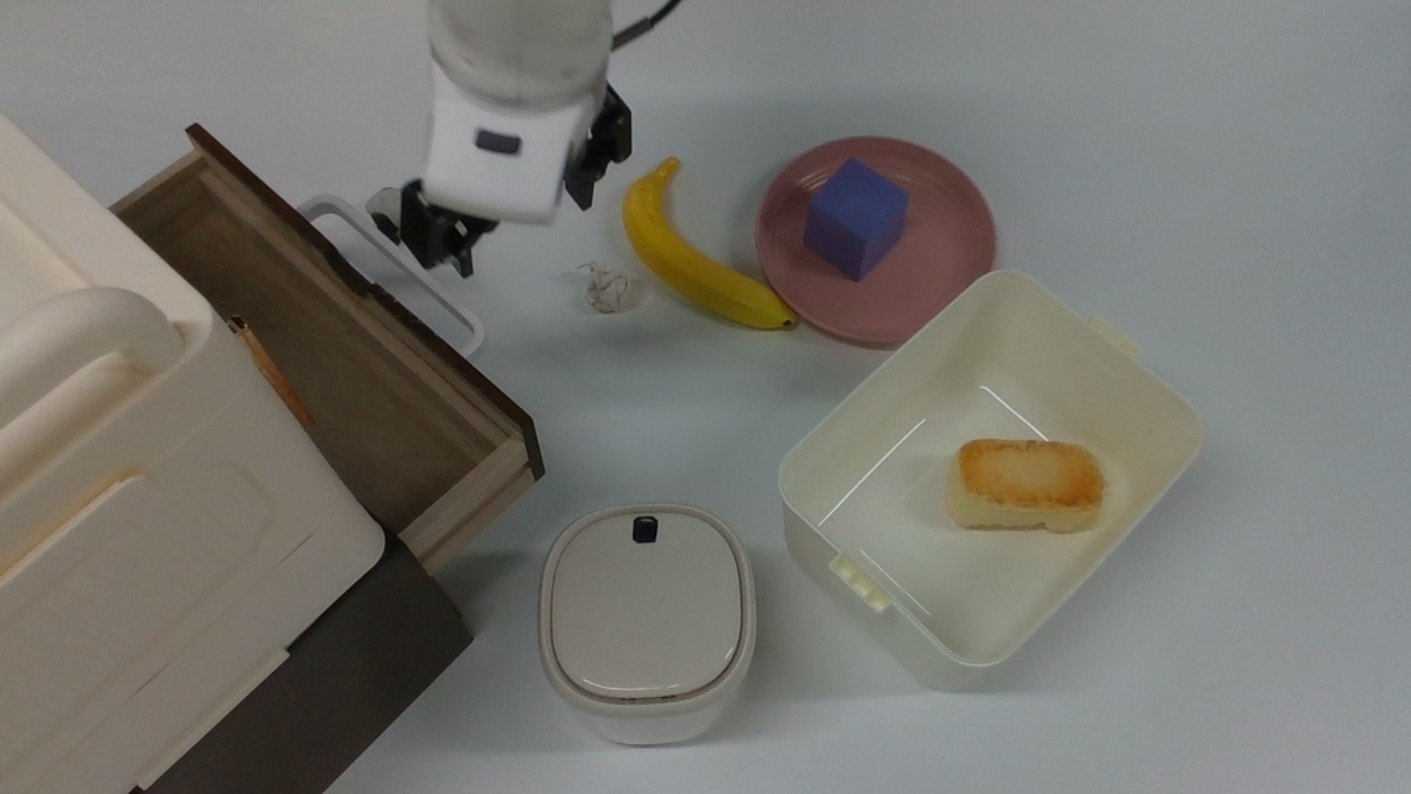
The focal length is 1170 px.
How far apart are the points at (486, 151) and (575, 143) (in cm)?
4.6
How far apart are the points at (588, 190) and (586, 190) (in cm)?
0.2
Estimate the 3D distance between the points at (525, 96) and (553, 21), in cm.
5.6
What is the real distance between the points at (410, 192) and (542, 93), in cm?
14.2
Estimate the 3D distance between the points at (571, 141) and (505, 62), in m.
0.054
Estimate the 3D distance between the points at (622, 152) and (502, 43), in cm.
22.9
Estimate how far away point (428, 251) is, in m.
0.676
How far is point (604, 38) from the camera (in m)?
0.553
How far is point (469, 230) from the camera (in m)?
0.691
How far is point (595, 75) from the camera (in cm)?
56.1
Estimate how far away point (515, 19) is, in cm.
49.1
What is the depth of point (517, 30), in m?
0.498
